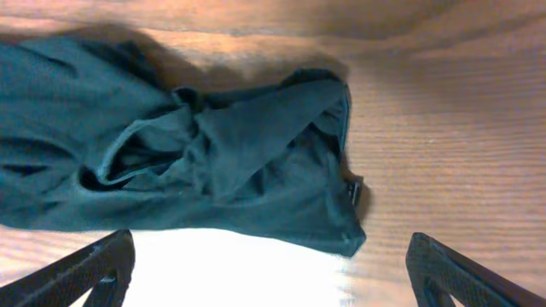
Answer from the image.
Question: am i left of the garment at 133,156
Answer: no

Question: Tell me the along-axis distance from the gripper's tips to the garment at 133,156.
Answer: 11.4 centimetres

